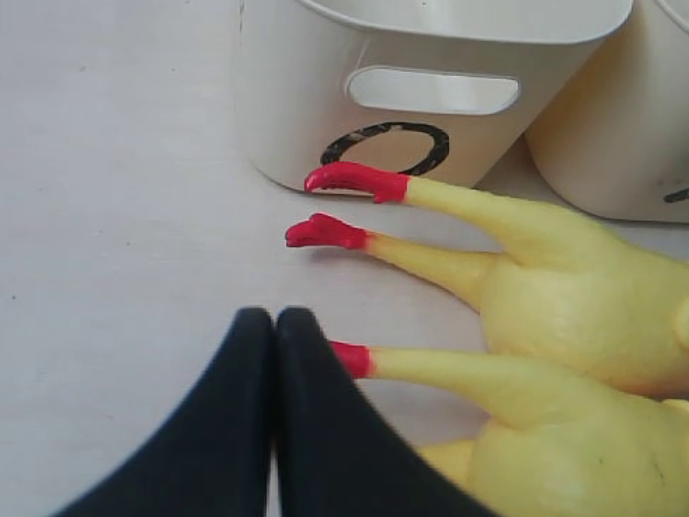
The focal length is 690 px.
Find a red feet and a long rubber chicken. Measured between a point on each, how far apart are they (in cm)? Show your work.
Red feet: at (388, 186), depth ≈ 31.8 cm
Long rubber chicken: at (587, 301), depth ≈ 29.0 cm
Gap across the image ≈ 9.1 cm
Depth gap = 31.8 - 29.0 = 2.8 cm
Straight-line distance = √(gap across the image² + depth gap²) = √(9.1² + 2.8²) = 9.5 cm
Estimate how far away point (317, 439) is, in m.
0.077
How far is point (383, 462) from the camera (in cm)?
7.2
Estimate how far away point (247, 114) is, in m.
0.375
